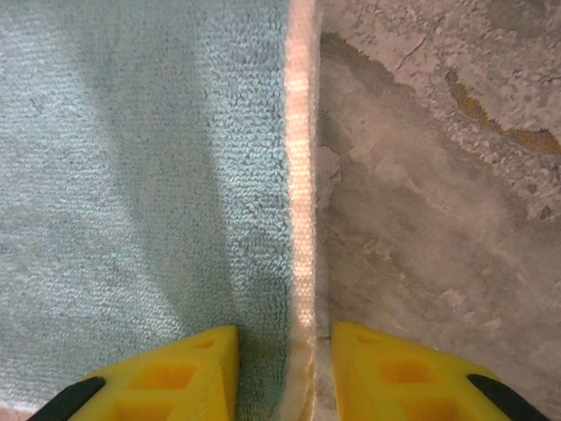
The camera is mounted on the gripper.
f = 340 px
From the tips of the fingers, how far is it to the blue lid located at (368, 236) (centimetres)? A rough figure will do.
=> No blue lid in view.
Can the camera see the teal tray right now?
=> No.
